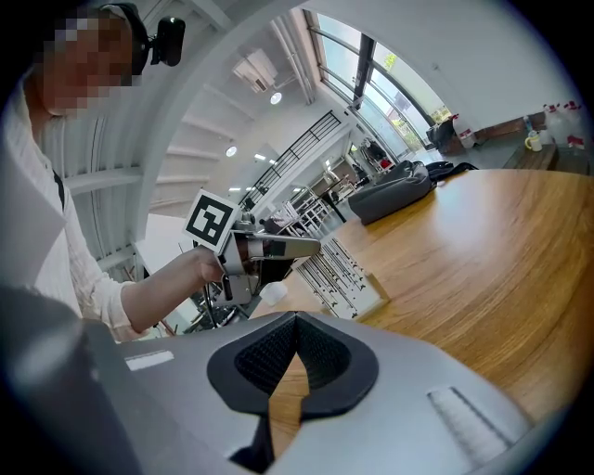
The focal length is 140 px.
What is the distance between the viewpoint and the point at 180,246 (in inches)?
83.37

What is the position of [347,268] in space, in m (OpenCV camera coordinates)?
(0.079, 0.046, 0.213)

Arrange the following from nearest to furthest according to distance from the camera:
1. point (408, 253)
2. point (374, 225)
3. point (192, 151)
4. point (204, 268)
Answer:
point (204, 268) → point (408, 253) → point (374, 225) → point (192, 151)

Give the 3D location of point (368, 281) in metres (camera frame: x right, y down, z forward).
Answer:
(0.112, 0.067, 0.206)

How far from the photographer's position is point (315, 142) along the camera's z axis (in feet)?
16.753

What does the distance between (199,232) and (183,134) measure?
5.710m

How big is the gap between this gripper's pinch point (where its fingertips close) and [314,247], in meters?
0.119

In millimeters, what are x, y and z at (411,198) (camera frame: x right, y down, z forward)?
(367, -134, 370)

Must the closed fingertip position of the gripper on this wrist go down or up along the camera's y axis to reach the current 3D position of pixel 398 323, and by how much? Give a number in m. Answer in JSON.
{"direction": "down", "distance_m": 0.063}

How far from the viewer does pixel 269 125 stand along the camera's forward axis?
4.615 metres

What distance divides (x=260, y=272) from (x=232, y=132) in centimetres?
615.8

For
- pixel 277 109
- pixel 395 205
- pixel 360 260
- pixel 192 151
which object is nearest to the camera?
pixel 360 260

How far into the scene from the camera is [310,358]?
0.272 feet

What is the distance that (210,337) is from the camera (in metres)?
0.060

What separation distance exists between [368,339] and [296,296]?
0.441 meters

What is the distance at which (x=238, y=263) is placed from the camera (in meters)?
0.167

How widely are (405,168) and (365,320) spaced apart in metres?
0.741

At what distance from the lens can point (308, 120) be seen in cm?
480.4

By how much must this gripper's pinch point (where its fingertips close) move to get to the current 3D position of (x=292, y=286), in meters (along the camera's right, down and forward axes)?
(-0.014, 0.148, 0.478)

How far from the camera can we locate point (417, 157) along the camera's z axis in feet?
9.029

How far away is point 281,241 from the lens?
19.1 centimetres

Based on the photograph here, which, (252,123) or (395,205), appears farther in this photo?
(252,123)

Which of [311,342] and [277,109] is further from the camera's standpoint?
[277,109]

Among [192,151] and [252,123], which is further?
[252,123]

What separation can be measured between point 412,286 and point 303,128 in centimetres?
681.4

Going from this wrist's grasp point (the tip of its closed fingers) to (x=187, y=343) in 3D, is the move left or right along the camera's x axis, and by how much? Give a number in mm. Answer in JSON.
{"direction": "left", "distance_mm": 48}

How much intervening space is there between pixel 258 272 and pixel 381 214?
47.2 centimetres
